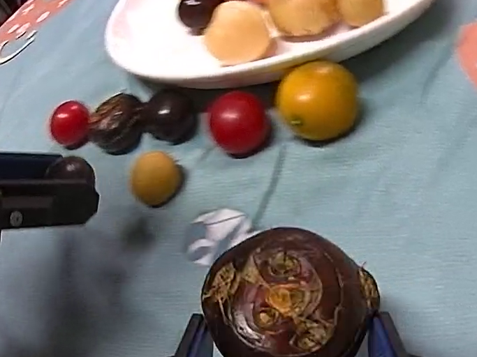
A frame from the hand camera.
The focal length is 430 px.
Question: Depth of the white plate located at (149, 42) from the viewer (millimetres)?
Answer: The white plate located at (149, 42) has a depth from the camera of 285 mm.

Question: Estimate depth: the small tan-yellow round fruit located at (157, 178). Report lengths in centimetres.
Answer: The distance between the lens and the small tan-yellow round fruit located at (157, 178) is 20.2 cm.

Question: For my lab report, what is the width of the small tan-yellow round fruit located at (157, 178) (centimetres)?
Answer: For the small tan-yellow round fruit located at (157, 178), the width is 2.7 cm.

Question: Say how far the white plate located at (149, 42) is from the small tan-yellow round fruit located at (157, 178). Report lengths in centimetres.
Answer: The 3D distance between the white plate located at (149, 42) and the small tan-yellow round fruit located at (157, 178) comes to 14.2 cm.

